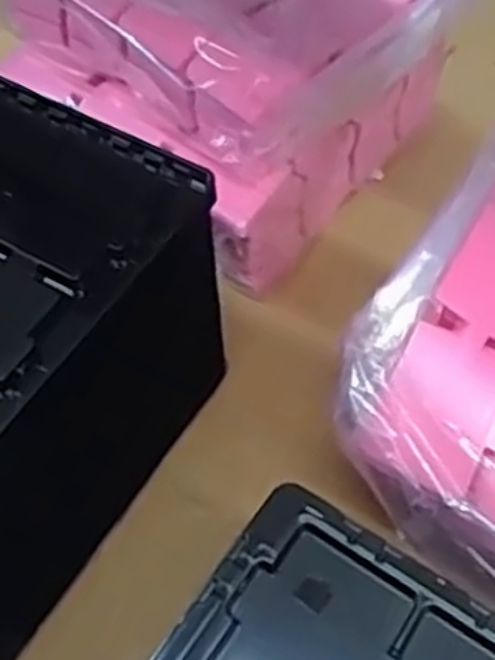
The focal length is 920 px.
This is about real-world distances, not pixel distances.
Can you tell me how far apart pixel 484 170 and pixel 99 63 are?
36.2 centimetres

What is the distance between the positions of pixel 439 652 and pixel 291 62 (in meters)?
0.415

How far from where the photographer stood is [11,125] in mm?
646

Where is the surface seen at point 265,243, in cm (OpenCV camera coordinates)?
(1.6, -7.7, 80.4)

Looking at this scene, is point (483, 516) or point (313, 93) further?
point (313, 93)

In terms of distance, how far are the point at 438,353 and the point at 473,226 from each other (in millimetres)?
96

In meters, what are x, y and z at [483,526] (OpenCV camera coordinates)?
(0.137, 0.113, 0.541)

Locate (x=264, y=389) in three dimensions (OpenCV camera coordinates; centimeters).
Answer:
(1.6, 4.9, 80.4)

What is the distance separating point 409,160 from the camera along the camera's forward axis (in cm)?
91.2

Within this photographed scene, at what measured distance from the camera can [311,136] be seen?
0.745 meters

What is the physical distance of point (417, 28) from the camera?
2.394ft

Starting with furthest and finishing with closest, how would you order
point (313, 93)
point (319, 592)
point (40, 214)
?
point (313, 93), point (40, 214), point (319, 592)

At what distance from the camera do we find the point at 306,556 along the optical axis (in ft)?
1.765

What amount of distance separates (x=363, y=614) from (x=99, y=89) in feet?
1.651

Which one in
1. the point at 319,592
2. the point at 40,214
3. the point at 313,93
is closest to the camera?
the point at 319,592

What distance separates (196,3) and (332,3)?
0.111 metres

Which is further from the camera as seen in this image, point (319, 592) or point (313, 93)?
point (313, 93)

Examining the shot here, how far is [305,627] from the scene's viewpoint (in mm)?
525

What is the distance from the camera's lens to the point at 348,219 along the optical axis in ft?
2.832

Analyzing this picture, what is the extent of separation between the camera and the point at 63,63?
0.829 metres

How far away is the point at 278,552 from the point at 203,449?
0.256m

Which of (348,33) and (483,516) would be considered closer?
(483,516)

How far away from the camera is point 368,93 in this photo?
76.7 centimetres
